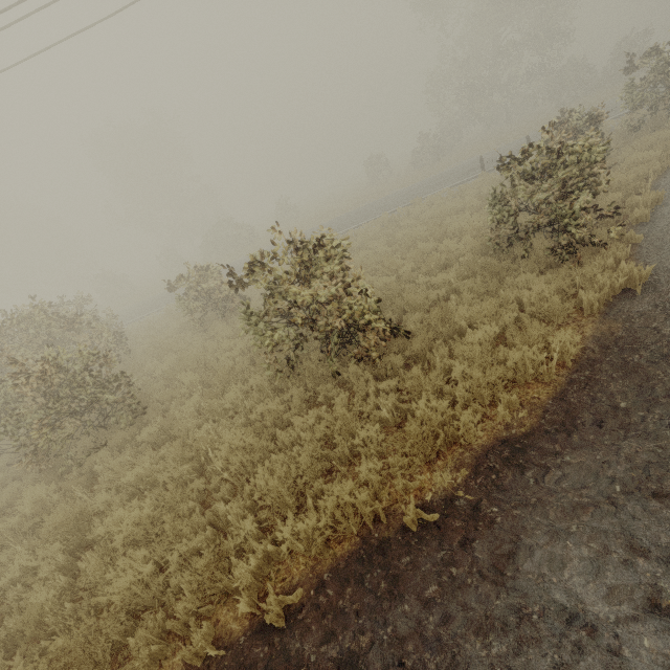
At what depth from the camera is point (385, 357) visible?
589cm

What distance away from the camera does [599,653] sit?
2.45 meters

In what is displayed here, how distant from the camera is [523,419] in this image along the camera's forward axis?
432cm

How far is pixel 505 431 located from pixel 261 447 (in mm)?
3547

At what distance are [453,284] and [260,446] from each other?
217 inches

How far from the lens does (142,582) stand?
418cm

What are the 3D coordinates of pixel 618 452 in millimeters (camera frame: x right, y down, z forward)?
(3008, 1251, 3559)

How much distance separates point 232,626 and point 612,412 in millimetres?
4865

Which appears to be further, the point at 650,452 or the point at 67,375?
the point at 67,375

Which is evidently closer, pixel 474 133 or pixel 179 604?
pixel 179 604

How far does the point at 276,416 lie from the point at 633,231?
315 inches

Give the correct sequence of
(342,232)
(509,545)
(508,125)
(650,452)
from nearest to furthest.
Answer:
1. (509,545)
2. (650,452)
3. (342,232)
4. (508,125)

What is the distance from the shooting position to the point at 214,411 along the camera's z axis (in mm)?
6883

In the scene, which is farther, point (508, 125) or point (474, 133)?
point (474, 133)

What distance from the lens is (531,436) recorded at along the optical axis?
161 inches

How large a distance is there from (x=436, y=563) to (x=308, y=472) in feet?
5.95

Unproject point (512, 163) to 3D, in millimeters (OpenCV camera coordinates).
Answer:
(3637, -3509, 6867)

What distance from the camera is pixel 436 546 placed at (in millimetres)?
3441

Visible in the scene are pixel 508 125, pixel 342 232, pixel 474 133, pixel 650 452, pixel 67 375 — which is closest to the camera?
pixel 650 452
